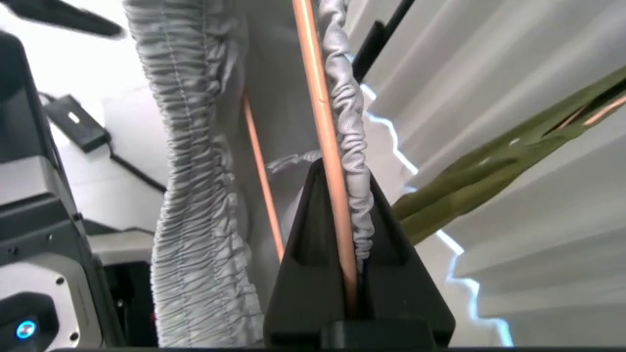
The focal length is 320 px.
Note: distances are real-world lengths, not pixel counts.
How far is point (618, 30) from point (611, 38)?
0.019 meters

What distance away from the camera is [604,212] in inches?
33.36

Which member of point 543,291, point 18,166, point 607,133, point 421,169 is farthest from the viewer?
point 421,169

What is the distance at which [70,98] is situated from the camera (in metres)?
1.102

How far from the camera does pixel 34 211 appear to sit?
360 mm

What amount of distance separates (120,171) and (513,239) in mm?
1397

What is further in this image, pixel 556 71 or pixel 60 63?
pixel 60 63

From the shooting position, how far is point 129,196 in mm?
1060

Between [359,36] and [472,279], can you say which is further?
[359,36]

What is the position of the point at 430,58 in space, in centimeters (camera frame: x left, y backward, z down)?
(-48.8, -126.5, -47.9)

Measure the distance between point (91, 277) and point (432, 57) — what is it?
131.1 cm

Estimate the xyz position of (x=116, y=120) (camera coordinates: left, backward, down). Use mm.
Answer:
(714, -1151, -206)

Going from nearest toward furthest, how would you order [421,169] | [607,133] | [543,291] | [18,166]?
[18,166] < [607,133] < [543,291] < [421,169]

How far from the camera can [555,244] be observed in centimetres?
97.2

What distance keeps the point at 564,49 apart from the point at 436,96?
0.472 meters

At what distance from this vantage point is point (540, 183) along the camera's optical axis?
3.220ft

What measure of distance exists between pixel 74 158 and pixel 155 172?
0.257 meters

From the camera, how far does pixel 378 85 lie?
61.24 inches

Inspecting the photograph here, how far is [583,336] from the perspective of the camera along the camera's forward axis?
0.972 meters

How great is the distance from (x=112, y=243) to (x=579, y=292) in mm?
1339

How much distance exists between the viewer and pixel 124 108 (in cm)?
118.1

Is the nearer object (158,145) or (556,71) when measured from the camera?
(556,71)

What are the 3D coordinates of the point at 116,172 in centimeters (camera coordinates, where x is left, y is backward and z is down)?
(66.9, -107.9, -1.3)
